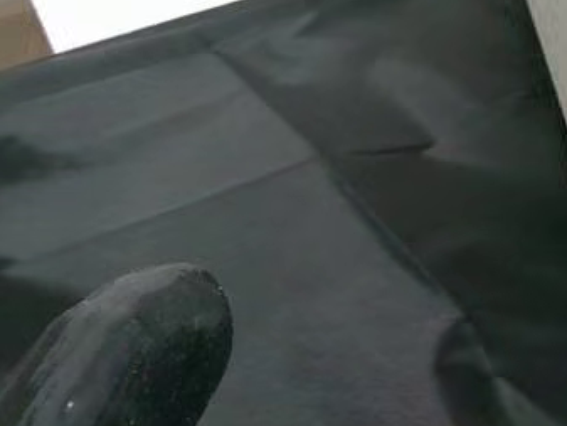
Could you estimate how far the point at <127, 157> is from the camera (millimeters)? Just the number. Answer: 369
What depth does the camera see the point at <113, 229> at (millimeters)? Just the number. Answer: 317
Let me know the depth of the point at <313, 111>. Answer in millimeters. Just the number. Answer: 374
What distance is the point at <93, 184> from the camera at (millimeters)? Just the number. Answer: 352
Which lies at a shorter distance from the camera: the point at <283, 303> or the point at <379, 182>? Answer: point at <283, 303>
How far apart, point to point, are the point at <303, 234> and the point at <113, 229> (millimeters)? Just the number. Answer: 92
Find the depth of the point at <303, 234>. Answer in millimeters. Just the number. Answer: 276
